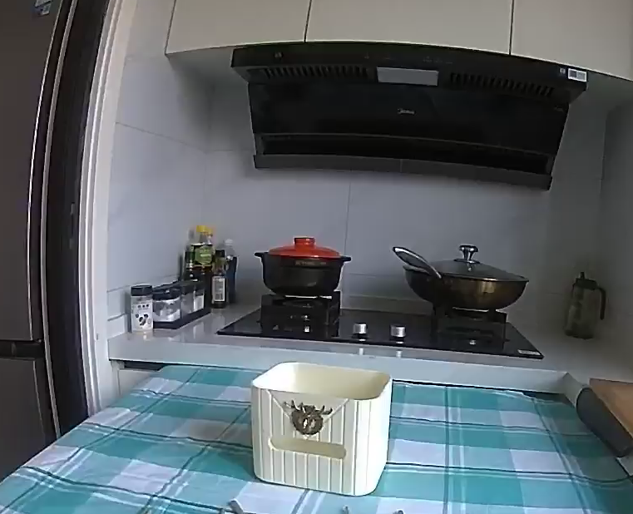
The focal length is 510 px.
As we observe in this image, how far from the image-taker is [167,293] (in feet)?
4.07

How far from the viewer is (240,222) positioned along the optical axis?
5.435ft

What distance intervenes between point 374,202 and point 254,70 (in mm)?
560

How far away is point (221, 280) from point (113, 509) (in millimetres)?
1062

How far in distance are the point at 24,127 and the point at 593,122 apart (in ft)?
5.26

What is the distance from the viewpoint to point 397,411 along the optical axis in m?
0.85

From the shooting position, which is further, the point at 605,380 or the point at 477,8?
the point at 477,8

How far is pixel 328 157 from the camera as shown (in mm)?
1505

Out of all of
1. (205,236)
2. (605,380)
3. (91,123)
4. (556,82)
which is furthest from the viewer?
(205,236)

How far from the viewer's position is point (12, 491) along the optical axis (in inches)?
20.91

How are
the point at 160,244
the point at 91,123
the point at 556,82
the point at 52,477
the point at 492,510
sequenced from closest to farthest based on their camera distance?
1. the point at 492,510
2. the point at 52,477
3. the point at 91,123
4. the point at 556,82
5. the point at 160,244

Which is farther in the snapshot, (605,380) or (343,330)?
(343,330)

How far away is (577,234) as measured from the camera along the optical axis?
1.46m

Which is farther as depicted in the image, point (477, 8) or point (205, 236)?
point (205, 236)

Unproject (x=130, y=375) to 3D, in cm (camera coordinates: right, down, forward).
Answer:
(-44.6, 25.1, 113.2)

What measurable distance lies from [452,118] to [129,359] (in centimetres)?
103.0

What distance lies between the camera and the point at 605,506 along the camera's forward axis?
1.651 ft

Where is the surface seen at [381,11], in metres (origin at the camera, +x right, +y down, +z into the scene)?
(0.126, -0.629, 1.181)

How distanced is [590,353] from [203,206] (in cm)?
124.7

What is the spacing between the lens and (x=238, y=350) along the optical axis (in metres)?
1.07

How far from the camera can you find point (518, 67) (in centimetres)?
113.9

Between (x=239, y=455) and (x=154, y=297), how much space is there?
0.64 metres

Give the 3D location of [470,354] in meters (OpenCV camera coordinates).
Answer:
(0.330, 0.206, 1.049)
